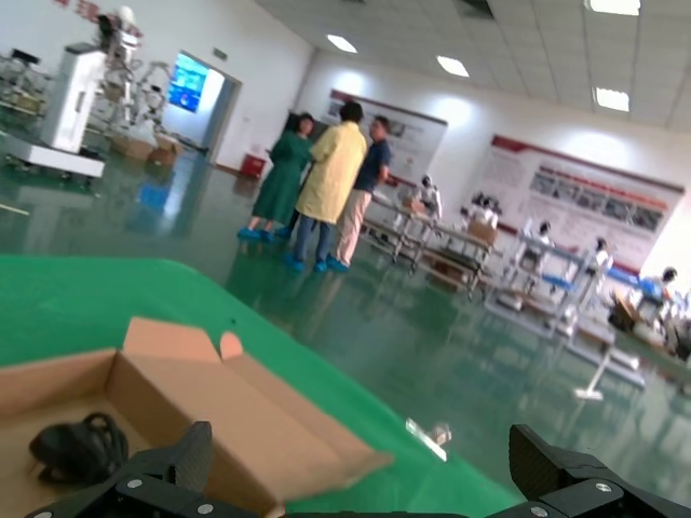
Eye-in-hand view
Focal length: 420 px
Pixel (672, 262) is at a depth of 4.7 meters.
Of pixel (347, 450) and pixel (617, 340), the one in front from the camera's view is pixel (347, 450).
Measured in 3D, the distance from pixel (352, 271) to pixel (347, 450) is 3.9 meters.
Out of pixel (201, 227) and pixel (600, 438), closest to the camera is pixel (600, 438).
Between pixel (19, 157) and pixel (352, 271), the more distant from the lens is pixel (352, 271).
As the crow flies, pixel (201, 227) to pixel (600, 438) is 3.6 meters.
